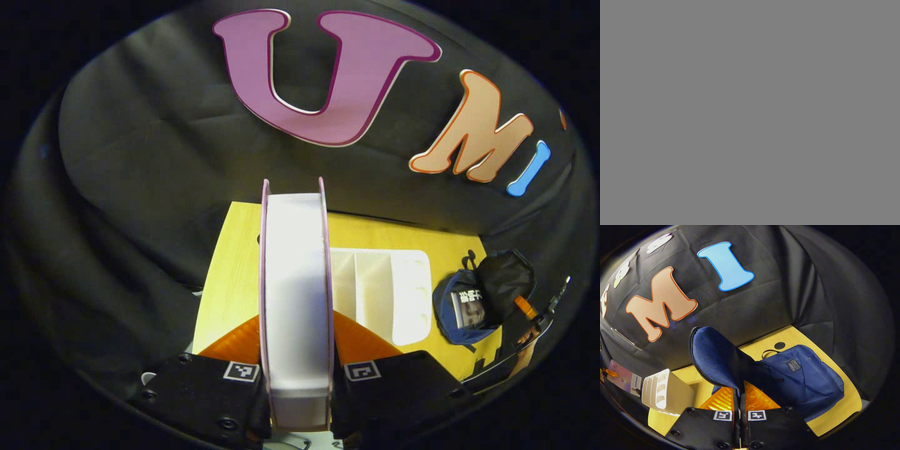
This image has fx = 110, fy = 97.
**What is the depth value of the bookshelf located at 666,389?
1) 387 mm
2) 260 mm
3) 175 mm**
2

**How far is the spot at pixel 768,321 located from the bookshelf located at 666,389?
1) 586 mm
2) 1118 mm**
1

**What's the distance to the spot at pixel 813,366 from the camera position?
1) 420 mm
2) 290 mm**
2

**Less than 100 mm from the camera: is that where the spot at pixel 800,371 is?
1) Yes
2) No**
2

